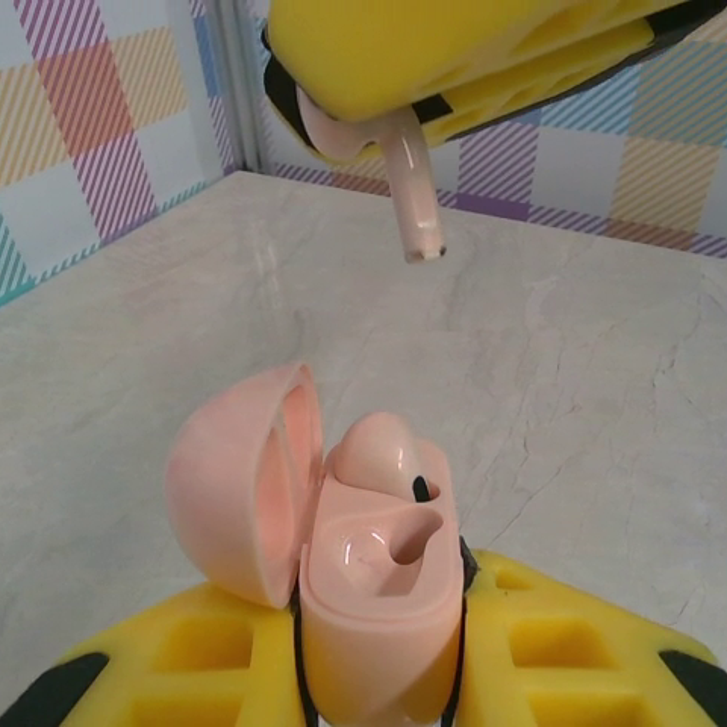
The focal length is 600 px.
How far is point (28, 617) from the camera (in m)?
0.293
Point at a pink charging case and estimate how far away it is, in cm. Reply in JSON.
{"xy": [250, 499], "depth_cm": 6.3}
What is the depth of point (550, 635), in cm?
6.7
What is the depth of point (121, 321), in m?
0.495
